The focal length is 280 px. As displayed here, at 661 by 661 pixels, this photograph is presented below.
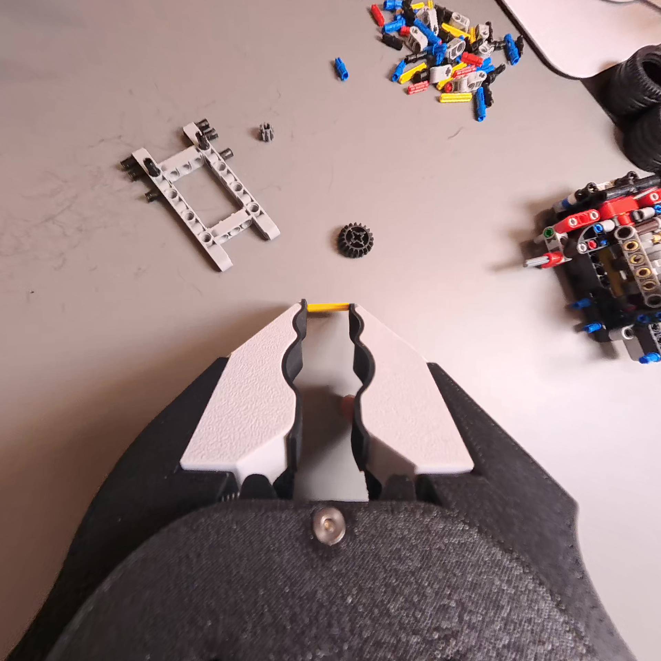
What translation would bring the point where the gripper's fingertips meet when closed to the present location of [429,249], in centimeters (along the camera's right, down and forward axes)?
(6.3, -3.8, 2.5)

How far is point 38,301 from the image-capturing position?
145mm

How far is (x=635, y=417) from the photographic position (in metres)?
0.174

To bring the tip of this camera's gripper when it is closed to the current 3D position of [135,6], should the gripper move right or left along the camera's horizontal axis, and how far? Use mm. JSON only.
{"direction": "left", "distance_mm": 129}

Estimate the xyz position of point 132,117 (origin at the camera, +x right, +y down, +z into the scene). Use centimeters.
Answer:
(-12.1, -13.0, 16.9)

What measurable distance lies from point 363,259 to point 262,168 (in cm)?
8.5

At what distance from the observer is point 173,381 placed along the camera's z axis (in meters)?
0.147

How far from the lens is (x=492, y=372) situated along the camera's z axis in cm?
16.9

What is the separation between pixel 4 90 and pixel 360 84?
21.7 cm

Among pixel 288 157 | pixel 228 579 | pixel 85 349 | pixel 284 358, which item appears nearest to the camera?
pixel 228 579

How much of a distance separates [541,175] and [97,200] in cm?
28.9

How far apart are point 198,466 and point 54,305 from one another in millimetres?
149

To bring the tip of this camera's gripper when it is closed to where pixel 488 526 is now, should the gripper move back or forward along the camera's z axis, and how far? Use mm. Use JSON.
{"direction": "back", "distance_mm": 100}

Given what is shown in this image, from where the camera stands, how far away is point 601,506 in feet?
0.530

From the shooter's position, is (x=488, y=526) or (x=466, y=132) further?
(x=466, y=132)

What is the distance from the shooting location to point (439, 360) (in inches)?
6.53

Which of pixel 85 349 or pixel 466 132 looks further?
pixel 466 132

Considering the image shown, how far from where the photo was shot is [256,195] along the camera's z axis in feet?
0.559

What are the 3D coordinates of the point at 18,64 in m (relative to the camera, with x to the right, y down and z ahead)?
(-0.187, -0.159, 0.166)

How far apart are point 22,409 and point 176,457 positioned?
5.36 inches

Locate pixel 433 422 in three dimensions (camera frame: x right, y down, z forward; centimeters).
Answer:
(2.7, 2.4, 7.3)

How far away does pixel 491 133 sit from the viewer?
199 millimetres

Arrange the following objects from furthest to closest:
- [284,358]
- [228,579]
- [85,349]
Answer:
[85,349] > [284,358] > [228,579]

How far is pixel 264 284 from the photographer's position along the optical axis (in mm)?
162

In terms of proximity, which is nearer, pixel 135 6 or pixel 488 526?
pixel 488 526

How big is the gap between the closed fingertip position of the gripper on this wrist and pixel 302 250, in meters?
0.041

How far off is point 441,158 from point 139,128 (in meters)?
0.193
